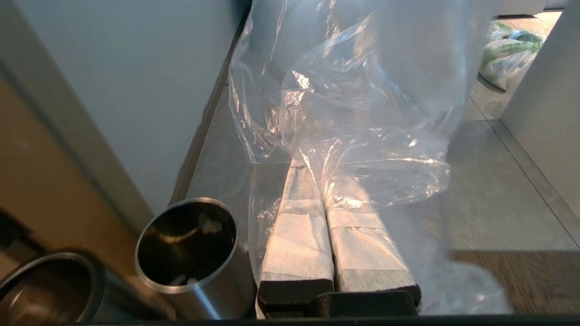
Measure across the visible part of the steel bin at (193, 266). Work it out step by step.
Physical size: about 16.8 cm
Edges: (146, 284), (239, 249)
Size in the image = sqrt((239 - 146)^2 + (284 - 249)^2) = 99 px
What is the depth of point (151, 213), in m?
0.712
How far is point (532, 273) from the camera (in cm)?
79.2
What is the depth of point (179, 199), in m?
0.963
